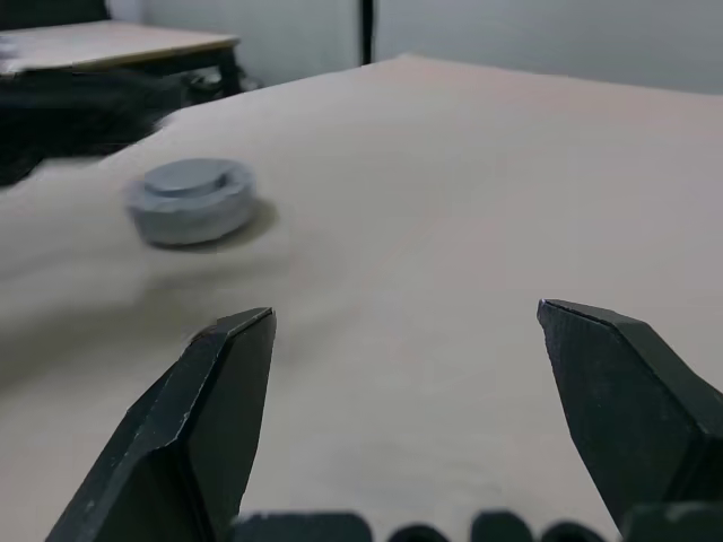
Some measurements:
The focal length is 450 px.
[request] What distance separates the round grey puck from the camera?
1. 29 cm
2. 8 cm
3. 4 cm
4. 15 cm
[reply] 1
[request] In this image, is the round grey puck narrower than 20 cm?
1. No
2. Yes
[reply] 2
